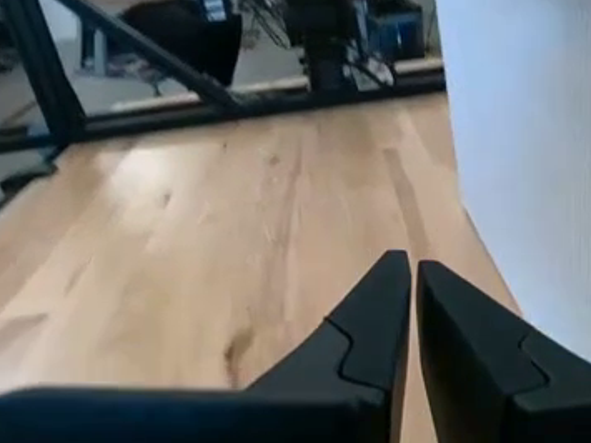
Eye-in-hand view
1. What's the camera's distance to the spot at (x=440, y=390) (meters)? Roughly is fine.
0.09 m.
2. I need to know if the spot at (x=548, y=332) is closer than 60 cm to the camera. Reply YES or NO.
YES.
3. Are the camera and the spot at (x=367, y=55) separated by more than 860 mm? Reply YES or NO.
NO.
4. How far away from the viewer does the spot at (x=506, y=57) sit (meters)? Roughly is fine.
0.25 m.
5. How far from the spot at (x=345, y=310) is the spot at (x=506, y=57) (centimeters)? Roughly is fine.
21 cm.
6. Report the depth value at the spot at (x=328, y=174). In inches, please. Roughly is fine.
21 in.
